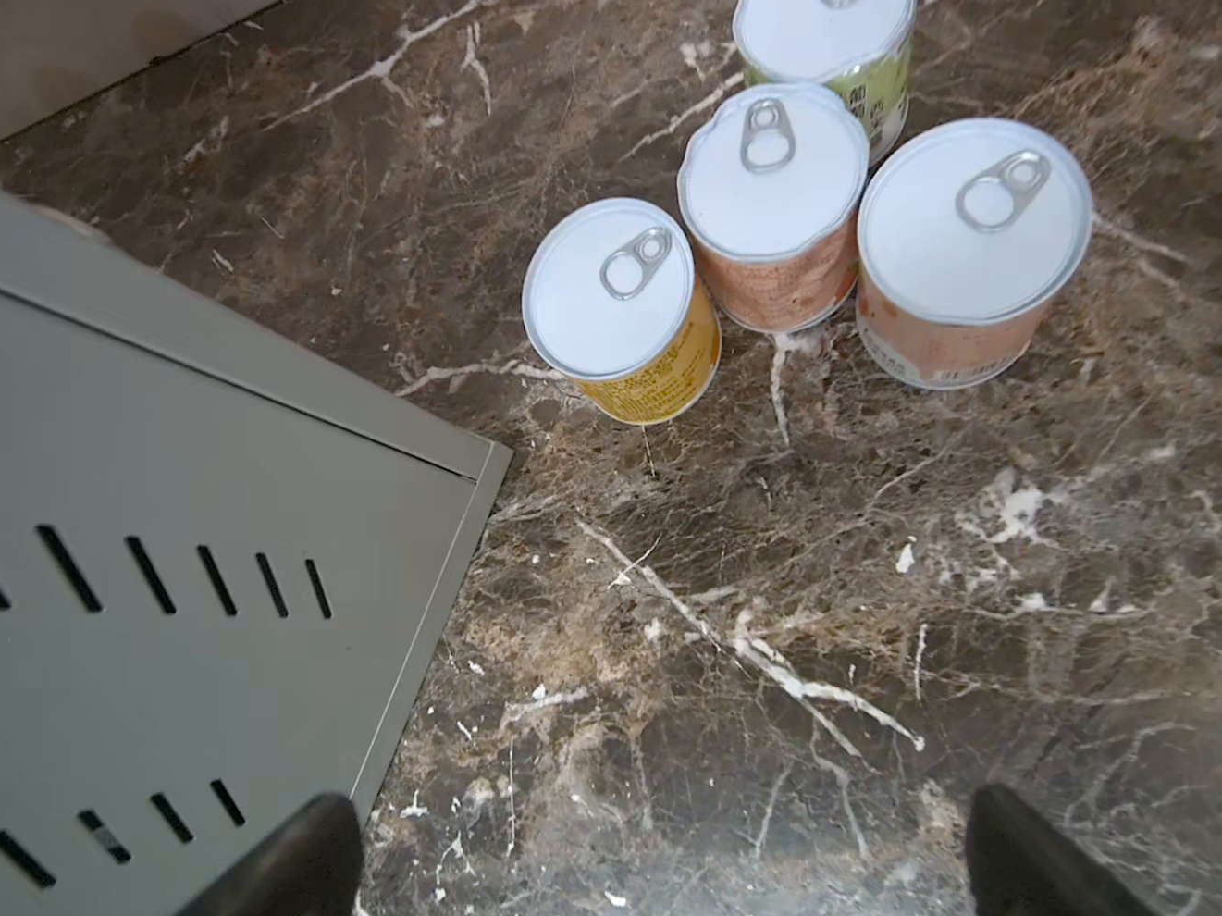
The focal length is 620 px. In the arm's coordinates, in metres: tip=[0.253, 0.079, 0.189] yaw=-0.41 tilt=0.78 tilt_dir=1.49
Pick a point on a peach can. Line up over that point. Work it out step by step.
Peach can: at (981, 202)
Where the gripper would land: (785, 709)
Error right in the picture ≈ 0.084 m
Error up in the picture ≈ 0.166 m
Picture right, in the arm's axes = (cos(yaw), sin(yaw)) = (cos(-0.41), sin(-0.41)) = (0.917, -0.399)
Picture up, in the arm's axes = (-sin(yaw), cos(yaw)) = (0.399, 0.917)
Move = error right × picture right + error up × picture up = 0.084 × (0.917, -0.399) + 0.166 × (0.399, 0.917) = (0.143, 0.119) m
Goal = tip + move = (0.253, 0.079) + (0.143, 0.119) = (0.396, 0.198) m
Distance to move = √(0.143² + 0.119²) = 0.186 m
Lined up before the move (within 0.02 m)? 0.186 ≥ 0.02, so no
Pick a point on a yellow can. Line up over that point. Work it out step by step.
Yellow can: at (617, 305)
Where the gripper would land: (785, 709)
Error right in the picture ≈ -0.052 m
Error up in the picture ≈ 0.148 m
Picture right, in the arm's axes = (cos(yaw), sin(yaw)) = (cos(-0.41), sin(-0.41)) = (0.917, -0.399)
Picture up, in the arm's axes = (-sin(yaw), cos(yaw)) = (0.399, 0.917)
Move = error right × picture right + error up × picture up = -0.052 × (0.917, -0.399) + 0.148 × (0.399, 0.917) = (0.011, 0.156) m
Goal = tip + move = (0.253, 0.079) + (0.011, 0.156) = (0.264, 0.235) m
Distance to move = √(0.011² + 0.156²) = 0.156 m
Lined up before the move (within 0.02 m)? 0.156 ≥ 0.02, so no
